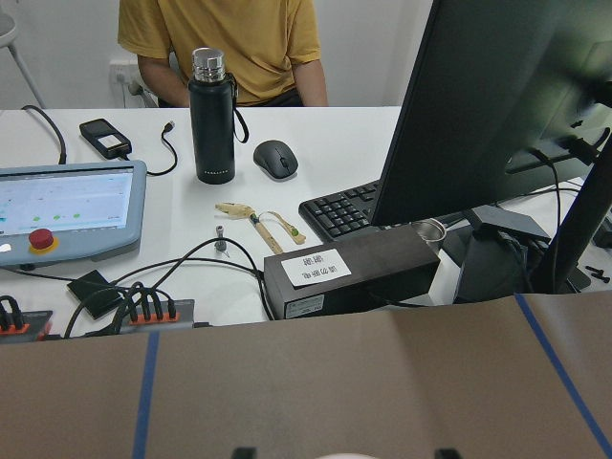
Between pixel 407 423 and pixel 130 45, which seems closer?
pixel 407 423

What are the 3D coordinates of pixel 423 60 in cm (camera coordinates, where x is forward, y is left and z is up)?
(39.1, -10.2, 14.8)

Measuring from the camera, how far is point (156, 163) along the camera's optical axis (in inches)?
32.87

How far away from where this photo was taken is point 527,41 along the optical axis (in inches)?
16.51

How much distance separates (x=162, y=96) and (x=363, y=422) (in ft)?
3.76

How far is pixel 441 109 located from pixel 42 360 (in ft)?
1.47

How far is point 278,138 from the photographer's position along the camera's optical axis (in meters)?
0.94

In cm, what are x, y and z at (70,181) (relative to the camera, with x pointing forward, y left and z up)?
(72.9, 39.1, 7.7)

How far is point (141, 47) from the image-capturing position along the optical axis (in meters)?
1.24

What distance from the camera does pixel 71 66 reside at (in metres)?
2.06

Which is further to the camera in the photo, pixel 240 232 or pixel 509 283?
pixel 240 232

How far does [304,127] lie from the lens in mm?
981

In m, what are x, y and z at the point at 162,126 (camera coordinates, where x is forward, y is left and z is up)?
(0.940, 0.308, 0.215)

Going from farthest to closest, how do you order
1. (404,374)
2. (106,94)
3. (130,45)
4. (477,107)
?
(106,94)
(130,45)
(477,107)
(404,374)

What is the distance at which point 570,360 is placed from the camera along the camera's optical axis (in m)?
0.45

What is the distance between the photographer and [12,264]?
1.931ft

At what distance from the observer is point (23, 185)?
2.345 ft

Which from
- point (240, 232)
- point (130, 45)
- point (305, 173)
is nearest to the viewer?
point (240, 232)

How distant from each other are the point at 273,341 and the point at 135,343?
13.3 centimetres

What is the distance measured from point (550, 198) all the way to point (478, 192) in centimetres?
35.1

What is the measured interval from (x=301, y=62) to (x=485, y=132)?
964 mm

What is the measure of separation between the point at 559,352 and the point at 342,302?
0.804ft

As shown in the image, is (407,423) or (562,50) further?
(562,50)
